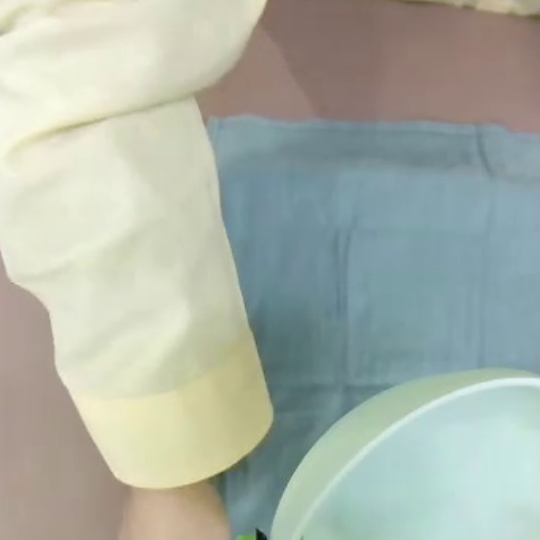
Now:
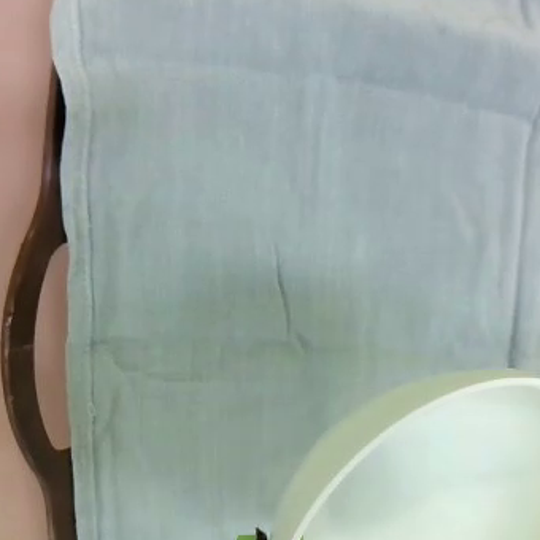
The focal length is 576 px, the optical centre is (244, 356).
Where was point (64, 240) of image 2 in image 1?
hidden
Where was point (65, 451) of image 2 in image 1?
hidden
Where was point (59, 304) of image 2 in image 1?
hidden
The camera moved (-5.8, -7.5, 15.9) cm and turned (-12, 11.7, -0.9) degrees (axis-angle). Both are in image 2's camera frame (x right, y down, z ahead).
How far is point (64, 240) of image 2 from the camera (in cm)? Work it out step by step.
Same point in image 1: hidden, so can't triangulate
Estimated depth ≈ 20.4 cm
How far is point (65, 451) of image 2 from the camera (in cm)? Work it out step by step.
Same point in image 1: hidden, so can't triangulate
Estimated depth ≈ 23.0 cm
